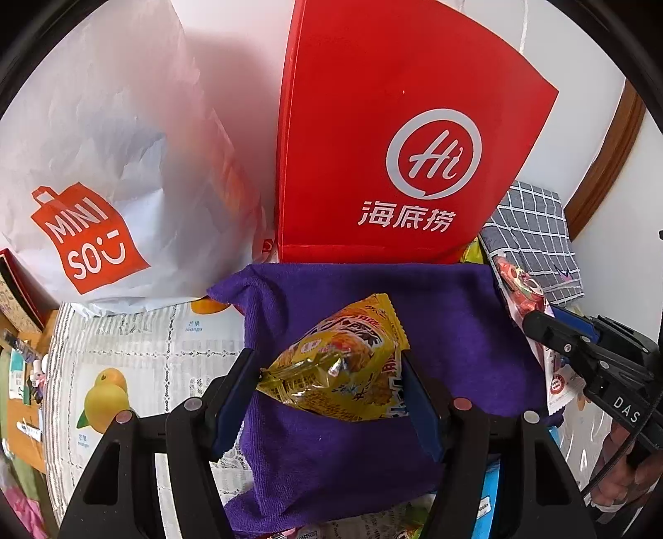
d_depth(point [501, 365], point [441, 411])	0.165 metres
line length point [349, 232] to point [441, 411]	0.178 metres
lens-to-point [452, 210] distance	0.213 metres
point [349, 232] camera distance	0.223 metres
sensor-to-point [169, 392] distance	0.173 metres
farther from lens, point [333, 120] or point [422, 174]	point [422, 174]
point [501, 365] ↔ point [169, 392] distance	0.341 metres
